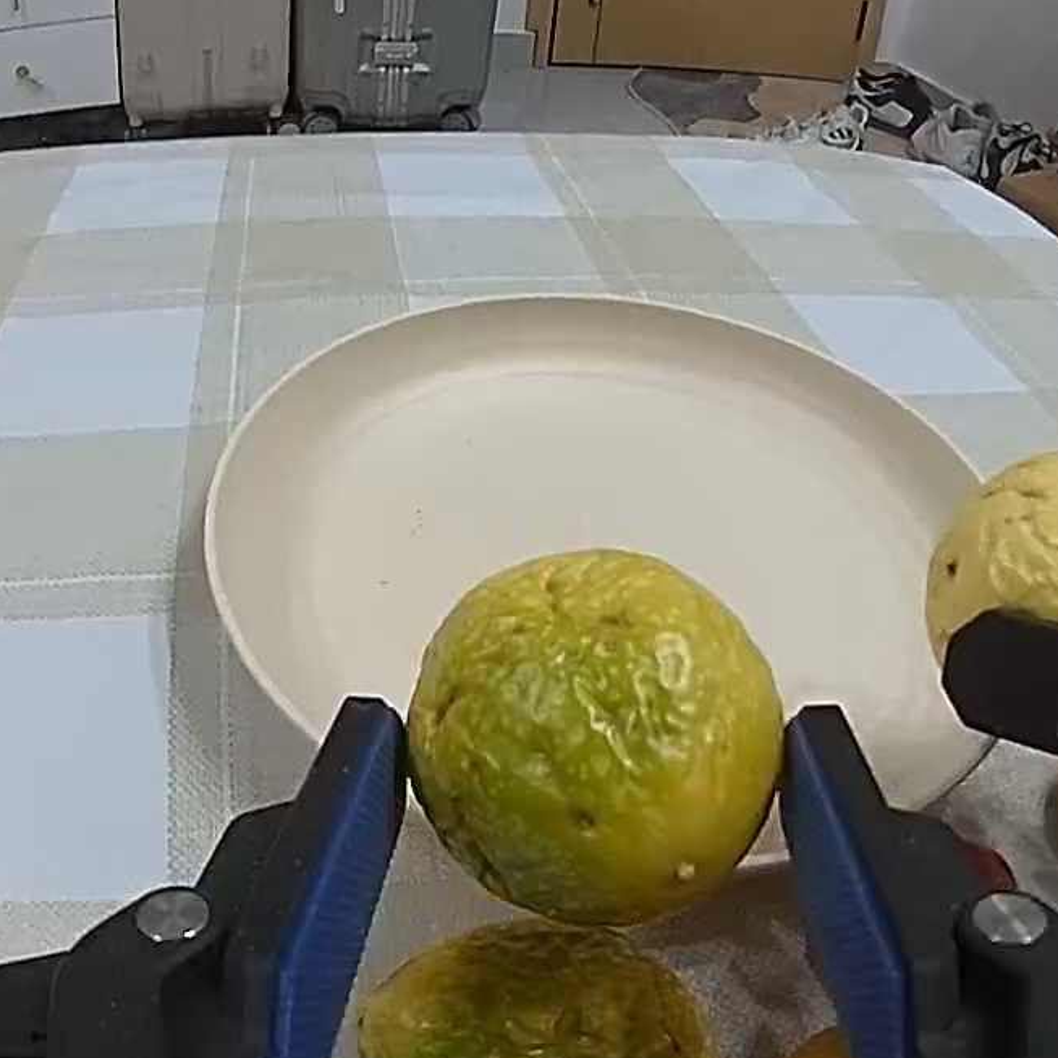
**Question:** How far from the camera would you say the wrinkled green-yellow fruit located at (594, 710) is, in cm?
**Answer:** About 10.5 cm from the camera.

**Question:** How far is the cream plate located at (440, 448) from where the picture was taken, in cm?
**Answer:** Somewhere near 27.2 cm.

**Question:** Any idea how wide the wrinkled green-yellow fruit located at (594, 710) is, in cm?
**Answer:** I'd put it at 4.4 cm.

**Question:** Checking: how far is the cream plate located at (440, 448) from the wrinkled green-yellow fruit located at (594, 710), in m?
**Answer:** Around 0.175 m.

